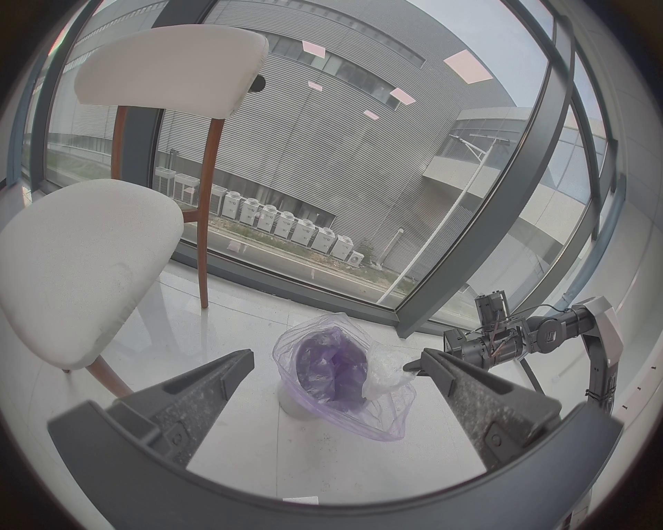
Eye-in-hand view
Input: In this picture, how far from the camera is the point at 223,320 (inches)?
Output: 23 inches
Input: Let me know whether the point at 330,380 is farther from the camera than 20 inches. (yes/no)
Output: no
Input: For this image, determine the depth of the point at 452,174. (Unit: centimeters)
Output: 61 centimeters
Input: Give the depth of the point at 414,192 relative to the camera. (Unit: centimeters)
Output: 65 centimeters
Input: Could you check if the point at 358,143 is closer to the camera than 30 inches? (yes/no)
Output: yes
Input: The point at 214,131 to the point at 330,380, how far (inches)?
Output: 24 inches
